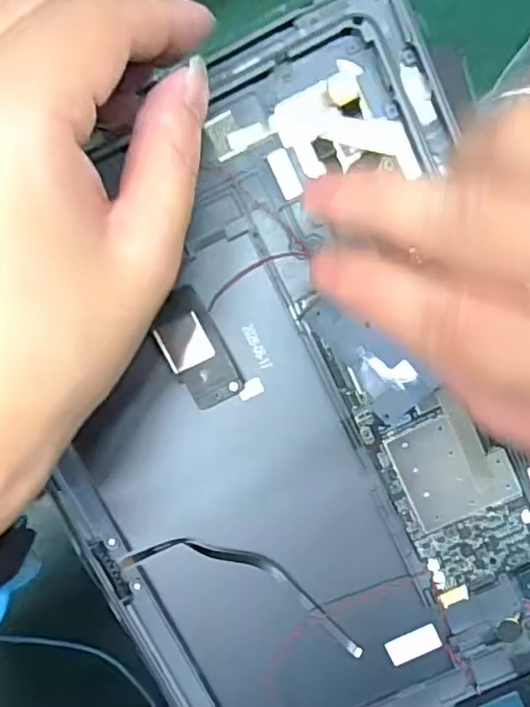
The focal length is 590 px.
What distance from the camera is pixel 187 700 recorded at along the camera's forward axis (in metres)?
0.22

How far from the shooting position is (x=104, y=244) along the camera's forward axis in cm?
15.7

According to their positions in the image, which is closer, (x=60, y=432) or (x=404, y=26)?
(x=60, y=432)

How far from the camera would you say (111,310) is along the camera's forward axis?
0.16 metres

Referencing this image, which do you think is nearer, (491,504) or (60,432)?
(60,432)

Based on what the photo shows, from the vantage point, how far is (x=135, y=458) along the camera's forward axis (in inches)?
8.77

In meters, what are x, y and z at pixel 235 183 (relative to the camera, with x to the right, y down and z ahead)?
(-0.009, -0.054, 0.210)

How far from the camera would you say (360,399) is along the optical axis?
0.21 m

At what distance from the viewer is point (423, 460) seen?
205 millimetres

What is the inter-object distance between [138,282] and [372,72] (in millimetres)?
107

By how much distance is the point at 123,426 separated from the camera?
22.2 centimetres

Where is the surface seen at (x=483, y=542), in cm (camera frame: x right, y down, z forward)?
(8.0, 6.9, 20.3)

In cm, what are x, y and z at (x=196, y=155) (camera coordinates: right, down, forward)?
(-1.8, -5.4, 18.5)

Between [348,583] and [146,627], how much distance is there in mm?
78

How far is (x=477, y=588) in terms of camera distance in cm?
20.3

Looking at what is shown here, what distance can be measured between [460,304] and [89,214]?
0.293ft

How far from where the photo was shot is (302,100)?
8.29 inches

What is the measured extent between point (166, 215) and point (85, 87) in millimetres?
33

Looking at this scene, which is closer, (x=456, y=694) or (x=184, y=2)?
(x=184, y=2)

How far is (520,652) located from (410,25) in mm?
228

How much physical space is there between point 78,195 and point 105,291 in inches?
0.87
